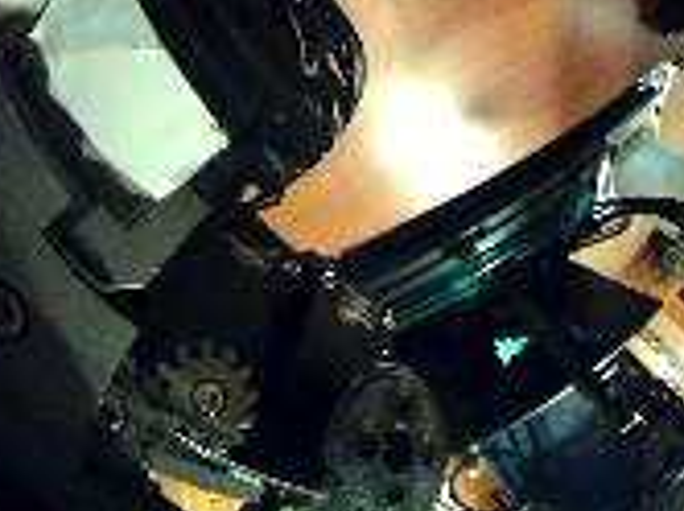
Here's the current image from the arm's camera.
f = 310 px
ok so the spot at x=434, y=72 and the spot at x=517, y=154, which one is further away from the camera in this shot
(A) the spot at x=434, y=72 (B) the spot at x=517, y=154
(B) the spot at x=517, y=154

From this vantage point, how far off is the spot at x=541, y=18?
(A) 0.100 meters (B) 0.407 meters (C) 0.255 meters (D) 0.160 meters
(A) 0.100 meters

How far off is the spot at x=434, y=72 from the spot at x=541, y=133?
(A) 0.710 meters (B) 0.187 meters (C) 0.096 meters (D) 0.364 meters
(C) 0.096 meters

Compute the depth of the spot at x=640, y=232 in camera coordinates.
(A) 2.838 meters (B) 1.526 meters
(A) 2.838 meters

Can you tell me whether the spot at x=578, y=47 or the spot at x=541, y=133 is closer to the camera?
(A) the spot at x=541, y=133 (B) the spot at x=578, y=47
(B) the spot at x=578, y=47

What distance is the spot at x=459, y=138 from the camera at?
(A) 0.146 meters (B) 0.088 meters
(A) 0.146 meters

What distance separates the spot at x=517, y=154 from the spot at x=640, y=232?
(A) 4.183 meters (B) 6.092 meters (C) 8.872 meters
(A) 4.183 meters

